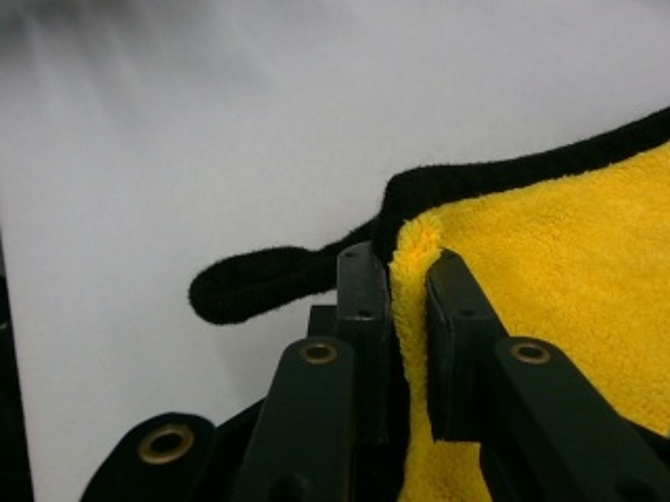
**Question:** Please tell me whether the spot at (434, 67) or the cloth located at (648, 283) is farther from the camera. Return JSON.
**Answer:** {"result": "spot at (434, 67)"}

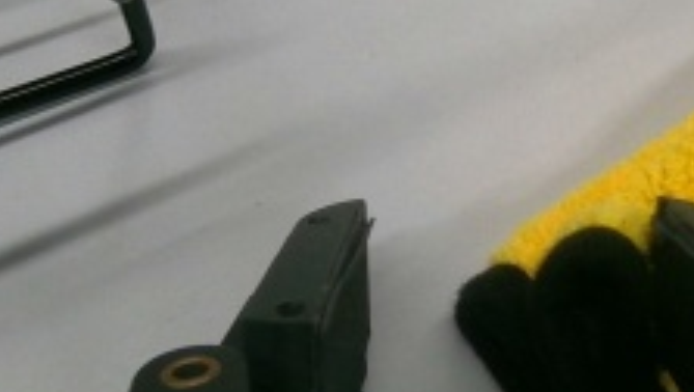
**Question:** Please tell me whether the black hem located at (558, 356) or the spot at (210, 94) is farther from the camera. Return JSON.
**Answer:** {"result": "spot at (210, 94)"}

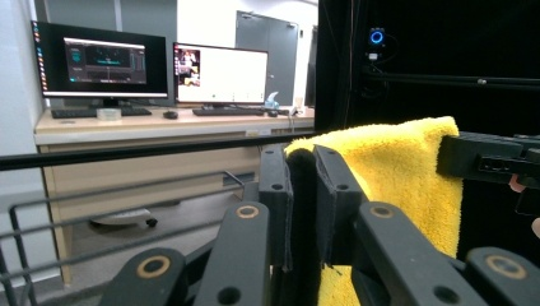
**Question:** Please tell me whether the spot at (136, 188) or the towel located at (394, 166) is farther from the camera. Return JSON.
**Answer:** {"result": "spot at (136, 188)"}

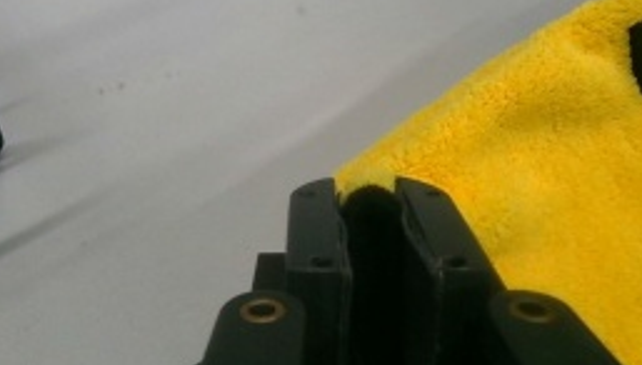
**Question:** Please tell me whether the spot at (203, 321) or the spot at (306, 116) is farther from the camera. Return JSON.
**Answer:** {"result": "spot at (306, 116)"}

